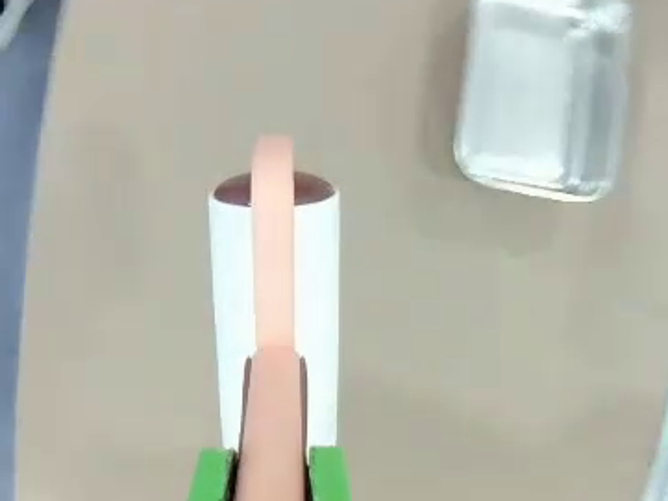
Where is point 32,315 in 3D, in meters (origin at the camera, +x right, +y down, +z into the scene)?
(-0.273, 0.056, 0.566)

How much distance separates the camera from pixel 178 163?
562 millimetres

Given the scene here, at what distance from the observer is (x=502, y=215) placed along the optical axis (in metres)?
0.561

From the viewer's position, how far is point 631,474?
568 mm

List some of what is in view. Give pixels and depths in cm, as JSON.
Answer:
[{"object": "pan", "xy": [541, 78], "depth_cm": 55.7}, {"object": "roller", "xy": [272, 252], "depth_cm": 17.7}]

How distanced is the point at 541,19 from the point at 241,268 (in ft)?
1.542

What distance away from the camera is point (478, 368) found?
0.566 metres

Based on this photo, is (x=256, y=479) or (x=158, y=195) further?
(x=158, y=195)

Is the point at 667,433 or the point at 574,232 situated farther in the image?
the point at 667,433

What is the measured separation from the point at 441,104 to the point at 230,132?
180 mm

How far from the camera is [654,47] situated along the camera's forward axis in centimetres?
55.5

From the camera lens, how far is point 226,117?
0.561 m

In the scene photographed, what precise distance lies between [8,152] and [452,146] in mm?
1189

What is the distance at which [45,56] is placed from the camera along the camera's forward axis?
1.385m

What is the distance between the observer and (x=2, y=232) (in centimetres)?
140.2

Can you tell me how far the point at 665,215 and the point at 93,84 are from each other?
1.716ft

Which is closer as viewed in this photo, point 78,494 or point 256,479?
point 256,479

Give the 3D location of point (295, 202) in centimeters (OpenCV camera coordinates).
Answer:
(-1.1, -1.4, 19.8)
